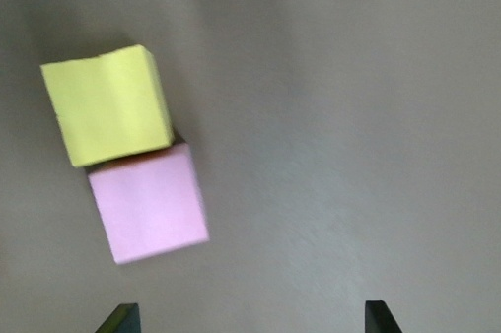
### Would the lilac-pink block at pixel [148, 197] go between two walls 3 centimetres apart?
No.

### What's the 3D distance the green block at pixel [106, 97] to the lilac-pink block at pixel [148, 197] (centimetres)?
6.6 centimetres.

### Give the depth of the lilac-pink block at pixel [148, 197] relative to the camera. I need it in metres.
0.240 metres.

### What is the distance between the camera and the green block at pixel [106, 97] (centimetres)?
22.5 centimetres.

